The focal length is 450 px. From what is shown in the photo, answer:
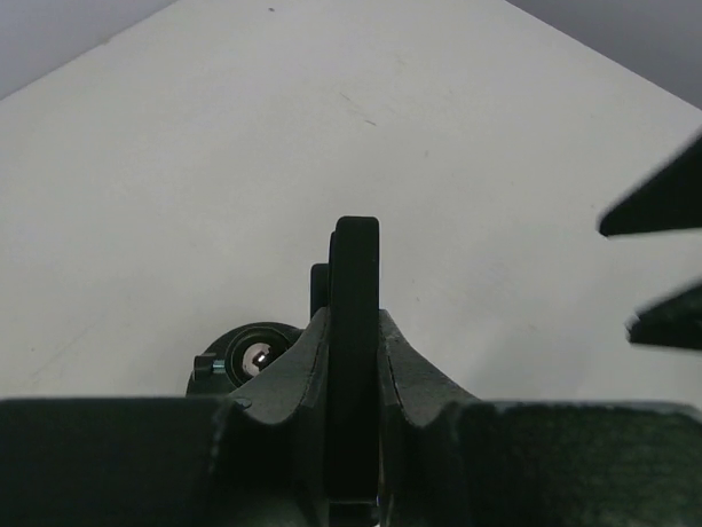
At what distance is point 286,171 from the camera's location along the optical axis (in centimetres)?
43.0

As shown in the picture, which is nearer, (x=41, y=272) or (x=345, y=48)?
(x=41, y=272)

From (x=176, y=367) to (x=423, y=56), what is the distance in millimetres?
422

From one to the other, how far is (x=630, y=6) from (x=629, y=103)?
0.130 metres

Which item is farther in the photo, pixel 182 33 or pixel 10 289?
pixel 182 33

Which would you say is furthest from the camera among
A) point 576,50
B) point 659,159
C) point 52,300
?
point 576,50

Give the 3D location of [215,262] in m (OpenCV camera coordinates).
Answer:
(-0.114, 0.000, 0.382)

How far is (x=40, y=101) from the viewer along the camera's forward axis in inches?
17.29

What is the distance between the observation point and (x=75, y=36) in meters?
0.468

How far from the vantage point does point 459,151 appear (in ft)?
1.509

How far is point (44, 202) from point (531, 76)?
523 millimetres

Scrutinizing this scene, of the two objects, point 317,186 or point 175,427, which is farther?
point 317,186

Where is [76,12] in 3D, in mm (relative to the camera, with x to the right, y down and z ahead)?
(-278, -254, 457)

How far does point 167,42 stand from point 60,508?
55.6 centimetres

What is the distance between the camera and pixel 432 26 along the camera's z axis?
0.542m

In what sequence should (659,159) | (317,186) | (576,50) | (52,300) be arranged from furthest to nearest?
(576,50) > (659,159) > (317,186) > (52,300)

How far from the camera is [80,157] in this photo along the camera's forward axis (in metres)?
0.416

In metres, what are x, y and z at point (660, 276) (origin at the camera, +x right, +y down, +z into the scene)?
(0.293, 0.012, 0.416)

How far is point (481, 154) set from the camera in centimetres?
46.2

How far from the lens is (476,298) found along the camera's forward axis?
0.389m

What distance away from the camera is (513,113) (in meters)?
0.491

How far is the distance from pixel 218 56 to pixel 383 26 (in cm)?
19.7

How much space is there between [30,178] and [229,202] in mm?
177
